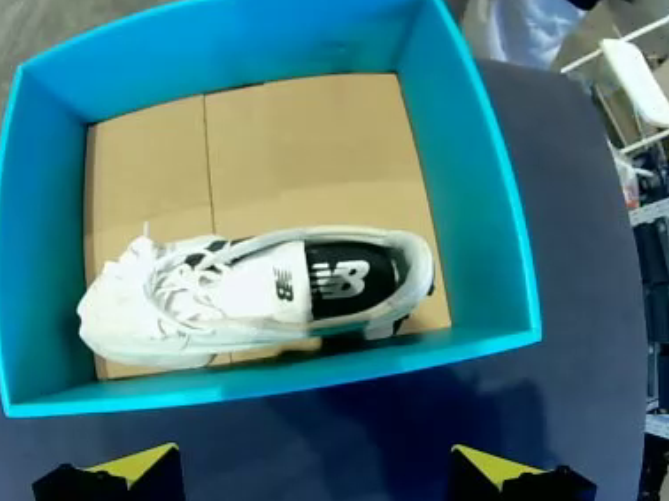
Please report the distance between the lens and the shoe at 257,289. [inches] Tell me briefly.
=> The camera sees the shoe at 257,289 at a depth of 9.3 in.
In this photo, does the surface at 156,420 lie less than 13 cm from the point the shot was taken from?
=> no
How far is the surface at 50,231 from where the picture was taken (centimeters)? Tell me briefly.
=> In camera coordinates, the surface at 50,231 has a depth of 26.7 cm.
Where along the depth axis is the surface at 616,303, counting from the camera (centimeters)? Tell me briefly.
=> The distance between the lens and the surface at 616,303 is 37.4 cm.
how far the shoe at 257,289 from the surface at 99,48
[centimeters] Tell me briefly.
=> The distance of the shoe at 257,289 from the surface at 99,48 is about 25.9 cm.
